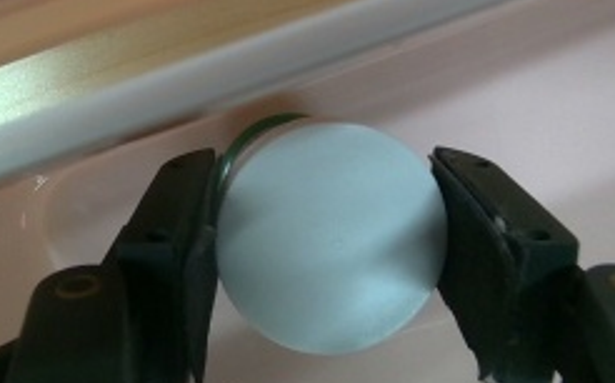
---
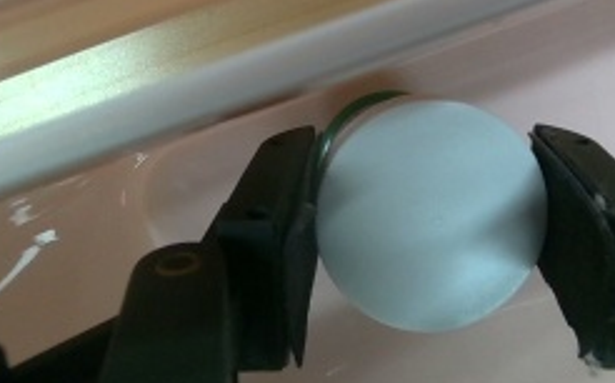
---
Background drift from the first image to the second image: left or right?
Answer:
Right
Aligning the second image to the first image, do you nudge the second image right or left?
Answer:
Left
